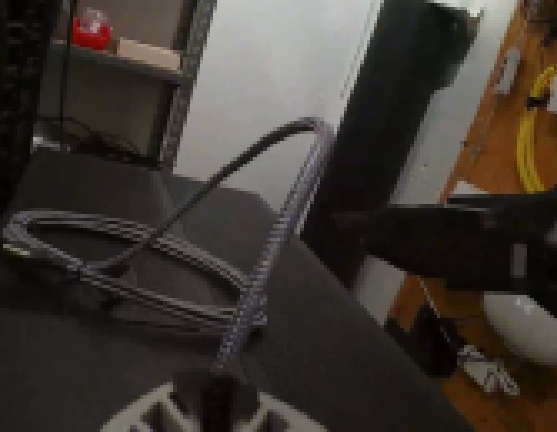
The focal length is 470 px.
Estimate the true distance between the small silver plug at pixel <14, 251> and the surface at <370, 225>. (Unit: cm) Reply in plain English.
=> The distance is about 25.6 cm.
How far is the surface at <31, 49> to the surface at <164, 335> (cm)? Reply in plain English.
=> It comes to 42.5 cm.
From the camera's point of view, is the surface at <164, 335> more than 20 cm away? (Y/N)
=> Y
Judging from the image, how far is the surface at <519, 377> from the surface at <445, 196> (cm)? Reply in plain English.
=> My estimate is 62.8 cm.
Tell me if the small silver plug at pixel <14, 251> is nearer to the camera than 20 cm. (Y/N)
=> N
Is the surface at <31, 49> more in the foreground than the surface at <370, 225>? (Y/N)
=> N
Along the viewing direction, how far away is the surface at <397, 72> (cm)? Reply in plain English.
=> The depth is 160.3 cm.
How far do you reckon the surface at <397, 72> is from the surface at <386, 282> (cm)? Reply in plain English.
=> Around 73.1 cm.
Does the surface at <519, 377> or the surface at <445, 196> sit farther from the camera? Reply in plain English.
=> The surface at <445, 196> is farther.
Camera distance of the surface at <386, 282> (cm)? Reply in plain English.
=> It's roughly 172.2 cm from the lens.
